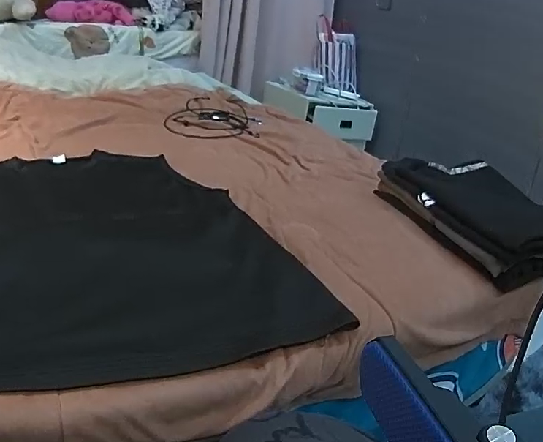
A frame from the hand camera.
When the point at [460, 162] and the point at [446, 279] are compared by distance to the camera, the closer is the point at [446, 279].
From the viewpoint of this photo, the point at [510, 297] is 67.7cm away.
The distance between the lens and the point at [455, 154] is 183.1cm.
